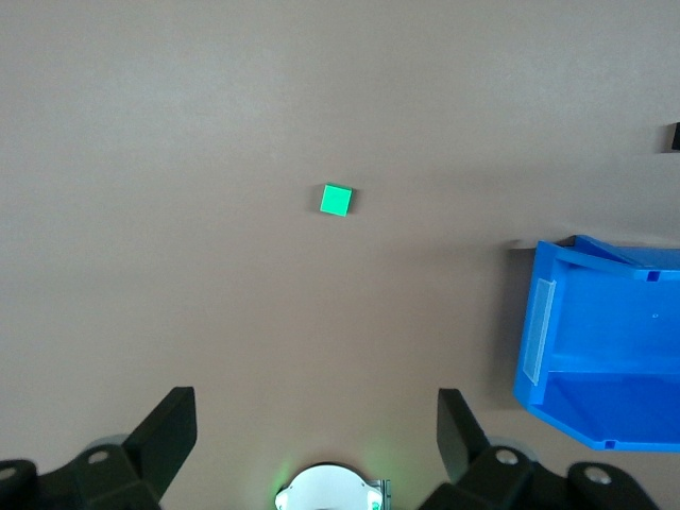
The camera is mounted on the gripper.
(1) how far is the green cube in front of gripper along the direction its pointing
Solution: Looks like 395 millimeters.
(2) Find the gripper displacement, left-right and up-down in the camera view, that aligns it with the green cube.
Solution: The move is 0 millimeters to the right and 108 millimeters up.
